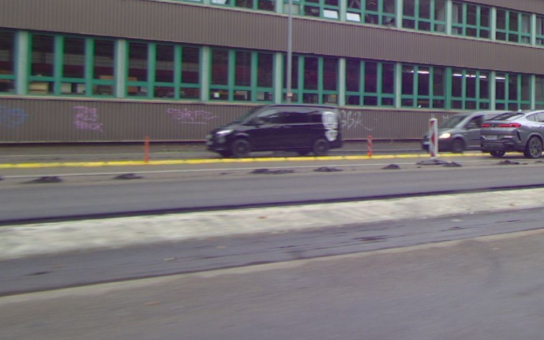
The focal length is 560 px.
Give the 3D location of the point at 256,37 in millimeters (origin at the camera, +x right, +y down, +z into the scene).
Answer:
(-709, -6170, 27101)

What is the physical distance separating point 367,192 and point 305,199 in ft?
4.13

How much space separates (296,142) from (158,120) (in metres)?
7.55

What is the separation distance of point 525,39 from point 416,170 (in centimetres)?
2703

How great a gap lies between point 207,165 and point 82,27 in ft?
48.3

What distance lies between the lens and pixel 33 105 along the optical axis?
24.1m

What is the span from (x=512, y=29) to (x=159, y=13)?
91.4 ft

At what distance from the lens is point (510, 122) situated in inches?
696

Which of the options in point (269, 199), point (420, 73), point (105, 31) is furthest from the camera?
point (420, 73)

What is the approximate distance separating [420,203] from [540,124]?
11.9 meters

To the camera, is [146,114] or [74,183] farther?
[146,114]

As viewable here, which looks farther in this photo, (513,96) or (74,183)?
(513,96)

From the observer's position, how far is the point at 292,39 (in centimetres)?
2778

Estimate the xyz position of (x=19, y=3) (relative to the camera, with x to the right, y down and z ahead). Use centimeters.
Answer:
(-981, -636, 2353)

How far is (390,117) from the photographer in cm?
3030

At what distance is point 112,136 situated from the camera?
25327 mm

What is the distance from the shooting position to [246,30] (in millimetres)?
26858

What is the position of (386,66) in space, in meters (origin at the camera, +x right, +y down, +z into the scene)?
(7.30, -6.35, 34.80)

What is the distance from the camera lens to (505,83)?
33483mm

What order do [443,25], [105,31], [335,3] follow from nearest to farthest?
[105,31], [335,3], [443,25]

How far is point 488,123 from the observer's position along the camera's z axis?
17.6 metres

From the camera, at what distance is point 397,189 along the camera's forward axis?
10.0 metres
